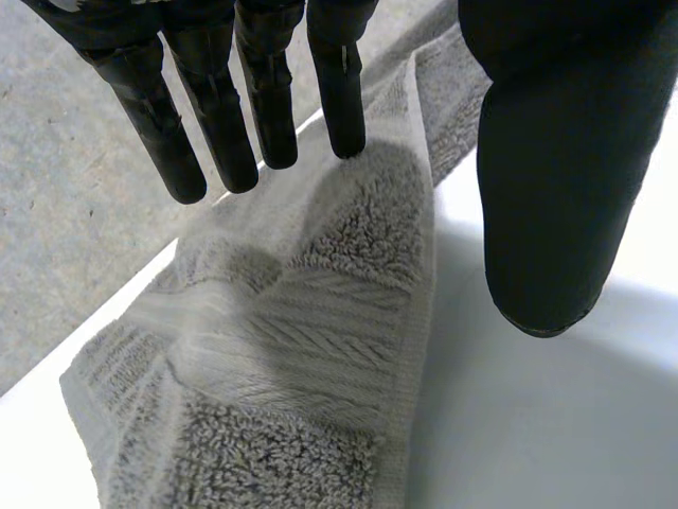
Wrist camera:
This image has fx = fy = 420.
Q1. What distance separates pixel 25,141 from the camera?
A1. 51.5 cm

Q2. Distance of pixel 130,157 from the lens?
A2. 57.1 cm

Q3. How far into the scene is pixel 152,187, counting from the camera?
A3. 58.9 cm

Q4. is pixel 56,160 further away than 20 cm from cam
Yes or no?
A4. yes

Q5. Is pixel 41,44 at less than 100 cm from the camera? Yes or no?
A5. yes

